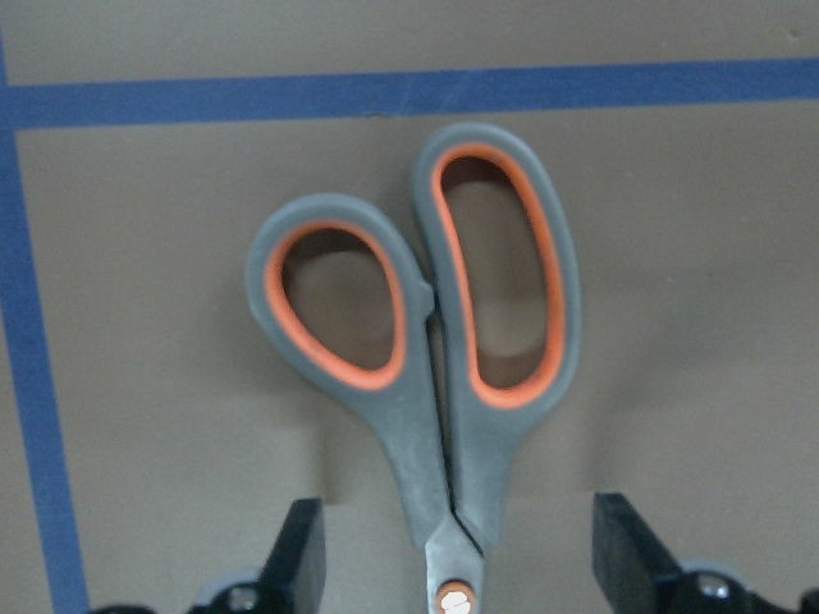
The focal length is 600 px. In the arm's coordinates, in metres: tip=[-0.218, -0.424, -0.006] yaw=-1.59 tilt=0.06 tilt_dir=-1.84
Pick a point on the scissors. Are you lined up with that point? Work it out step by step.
Scissors: at (453, 499)
Going straight down, the gripper lands at: (456, 522)
Error right in the image ≈ -0.001 m
Error up in the image ≈ 0.010 m
Image right, in the arm's axes = (cos(yaw), sin(yaw)) = (cos(-1.59), sin(-1.59)) = (-0.019, -1.000)
Image up, in the arm's axes = (-sin(yaw), cos(yaw)) = (1.000, -0.019)
Move = error right · image right + error up · image up = -0.001 · (-0.019, -1.000) + 0.010 · (1.000, -0.019) = (0.010, 0.001) m
Target = tip + move = (-0.218, -0.424) + (0.010, 0.001) = (-0.208, -0.423) m
Distance to move = √(0.010² + 0.001²) = 0.010 m
Lined up (within 0.02 m)? 0.010 < 0.02, so yes
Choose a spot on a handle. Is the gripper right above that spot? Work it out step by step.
Handle: at (490, 416)
Going straight down, the gripper lands at: (456, 522)
Error right in the image ≈ 0.007 m
Error up in the image ≈ 0.033 m
Image right, in the arm's axes = (cos(yaw), sin(yaw)) = (cos(-1.59), sin(-1.59)) = (-0.019, -1.000)
Image up, in the arm's axes = (-sin(yaw), cos(yaw)) = (1.000, -0.019)
Move = error right · image right + error up · image up = 0.007 · (-0.019, -1.000) + 0.033 · (1.000, -0.019) = (0.033, -0.008) m
Target = tip + move = (-0.218, -0.424) + (0.033, -0.008) = (-0.185, -0.432) m
Distance to move = √(0.033² + (-0.008)²) = 0.034 m
Lined up (within 0.02 m)? 0.034 ≥ 0.02, so no
